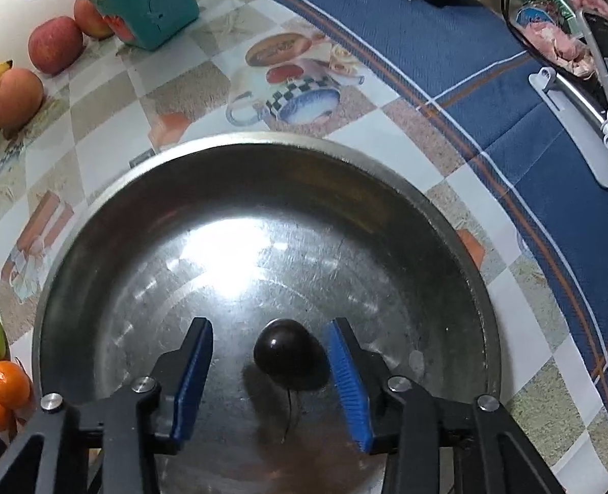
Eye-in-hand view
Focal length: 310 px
extra depth of the point at column 471, row 82 over the point at column 503, row 229 ... 0.034m
distance camera to the point at column 484, row 318 ... 0.112m
line length the point at column 484, row 318 to the point at column 471, row 82 ... 0.177m
